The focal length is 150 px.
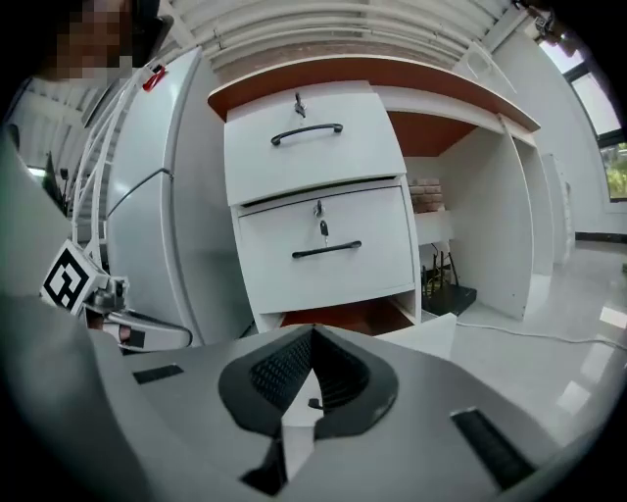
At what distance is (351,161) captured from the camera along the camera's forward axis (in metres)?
0.200

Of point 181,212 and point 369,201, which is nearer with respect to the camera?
point 369,201

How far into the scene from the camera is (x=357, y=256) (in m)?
0.238

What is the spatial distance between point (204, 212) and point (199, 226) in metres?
0.071

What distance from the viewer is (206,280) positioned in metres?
0.446

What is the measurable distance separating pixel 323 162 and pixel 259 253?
7.22 inches

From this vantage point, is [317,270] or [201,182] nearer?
[317,270]

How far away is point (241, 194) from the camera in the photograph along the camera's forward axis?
21.6cm

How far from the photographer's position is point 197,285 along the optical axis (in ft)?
1.308

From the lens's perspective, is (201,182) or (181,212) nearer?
(181,212)

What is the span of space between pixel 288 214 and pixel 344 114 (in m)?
0.197

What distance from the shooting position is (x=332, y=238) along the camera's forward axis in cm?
23.9

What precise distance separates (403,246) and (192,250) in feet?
1.874

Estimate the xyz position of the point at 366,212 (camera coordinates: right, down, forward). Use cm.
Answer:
(8.8, -6.1, 23.1)

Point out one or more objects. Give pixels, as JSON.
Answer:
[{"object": "open drawer", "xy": [344, 316]}]

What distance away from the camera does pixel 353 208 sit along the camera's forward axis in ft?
0.765

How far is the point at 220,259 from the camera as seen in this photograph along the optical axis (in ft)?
1.822

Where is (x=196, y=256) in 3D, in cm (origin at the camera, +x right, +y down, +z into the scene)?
(-38.7, 2.3, 41.8)
